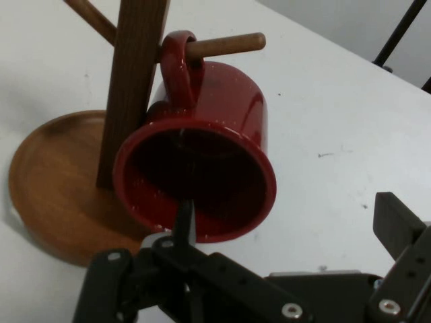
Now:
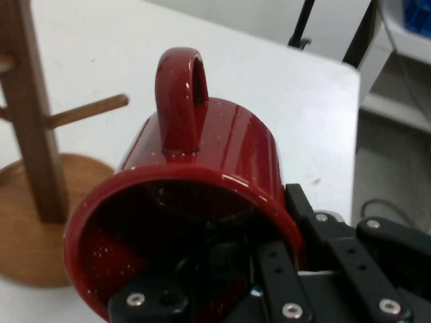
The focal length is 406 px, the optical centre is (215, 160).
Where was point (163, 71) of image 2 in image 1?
moved
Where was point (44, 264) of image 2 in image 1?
[94, 233]
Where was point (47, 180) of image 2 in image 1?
[127, 129]
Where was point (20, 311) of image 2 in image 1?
[53, 285]
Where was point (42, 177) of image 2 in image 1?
[123, 124]
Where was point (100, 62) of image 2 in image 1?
hidden
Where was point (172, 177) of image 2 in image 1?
moved
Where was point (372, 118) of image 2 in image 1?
hidden
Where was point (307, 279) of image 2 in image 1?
on the gripper
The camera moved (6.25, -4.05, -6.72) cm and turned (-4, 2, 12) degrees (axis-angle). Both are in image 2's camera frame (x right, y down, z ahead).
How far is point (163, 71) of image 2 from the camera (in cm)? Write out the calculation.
In image 1: it moved, so can't triangulate
Depth by eye ≈ 13.8 cm
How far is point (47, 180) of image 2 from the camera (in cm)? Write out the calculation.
In image 1: (127, 129)
Lens distortion: small
Without the rotation = (127, 129) rotated by (4, -2, -12) degrees = (104, 121)
Disparity in y = 121 − 180 = -59 px
Pixels from centre = 121 − 160 = -39 px
Depth = (focal length × move down − pixels from centre × move ahead) / disparity = (406 × (-4.05) − (-39) × (-6.72)) / (-59) = (-1644.3 − 262.08) / (-59) = -1906.38 / (-59) = 32.3 cm
